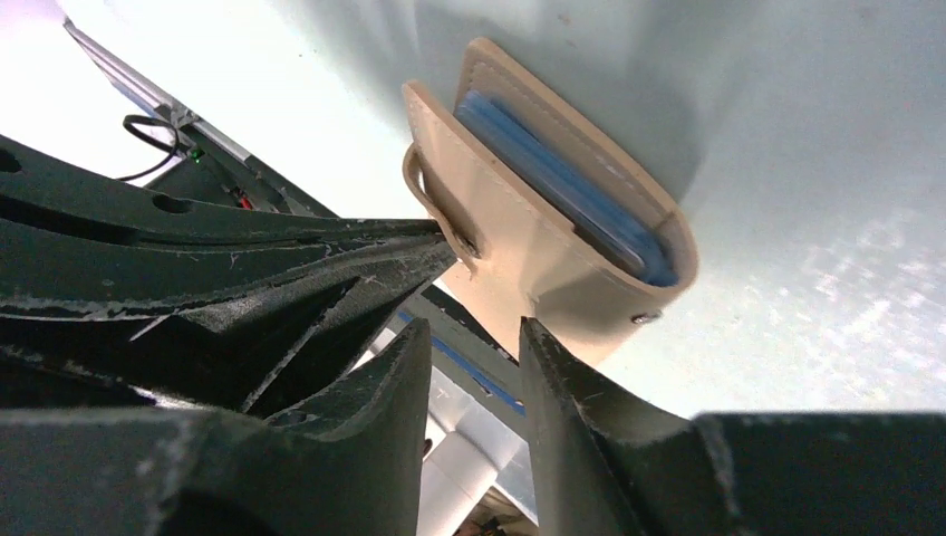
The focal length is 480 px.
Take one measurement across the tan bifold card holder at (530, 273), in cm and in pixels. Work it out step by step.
True size ~ 7.9 cm
Edges: (404, 88), (639, 324)
Apparent size = sqrt((639 - 404)**2 + (324 - 88)**2) = 333 px
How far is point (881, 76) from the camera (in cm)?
6.2
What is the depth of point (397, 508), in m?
0.080
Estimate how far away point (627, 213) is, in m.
0.106
